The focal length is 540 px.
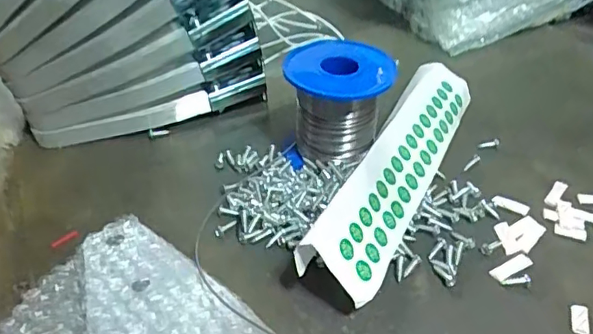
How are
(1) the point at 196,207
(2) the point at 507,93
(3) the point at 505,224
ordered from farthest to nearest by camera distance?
(2) the point at 507,93, (1) the point at 196,207, (3) the point at 505,224

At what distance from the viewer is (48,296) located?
0.249 m

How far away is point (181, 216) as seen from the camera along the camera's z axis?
317mm

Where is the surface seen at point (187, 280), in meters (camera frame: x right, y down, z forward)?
(-0.049, 0.051, 0.241)

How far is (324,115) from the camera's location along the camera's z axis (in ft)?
1.028

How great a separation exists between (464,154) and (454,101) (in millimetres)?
48

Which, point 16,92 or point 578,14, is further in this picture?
point 578,14

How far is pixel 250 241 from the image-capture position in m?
0.288

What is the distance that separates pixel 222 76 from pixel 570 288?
24.5 centimetres

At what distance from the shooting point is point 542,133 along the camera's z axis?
38.4 centimetres

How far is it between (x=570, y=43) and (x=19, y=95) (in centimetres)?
45.3

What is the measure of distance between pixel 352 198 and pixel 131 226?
0.114m

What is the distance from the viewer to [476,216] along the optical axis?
302mm

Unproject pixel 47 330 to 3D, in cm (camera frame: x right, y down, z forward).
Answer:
(-10.6, 7.0, 22.8)

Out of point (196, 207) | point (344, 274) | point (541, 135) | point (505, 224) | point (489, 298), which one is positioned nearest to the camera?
point (344, 274)

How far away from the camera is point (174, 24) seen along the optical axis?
13.44 inches

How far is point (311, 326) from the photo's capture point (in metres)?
0.246

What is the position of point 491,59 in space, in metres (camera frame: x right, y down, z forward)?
(0.169, -0.093, 0.464)

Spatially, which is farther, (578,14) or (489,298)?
(578,14)

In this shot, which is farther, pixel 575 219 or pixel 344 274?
pixel 575 219

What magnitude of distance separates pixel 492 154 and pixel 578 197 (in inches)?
2.33

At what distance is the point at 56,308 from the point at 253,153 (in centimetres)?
14.6

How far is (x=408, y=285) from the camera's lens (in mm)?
264
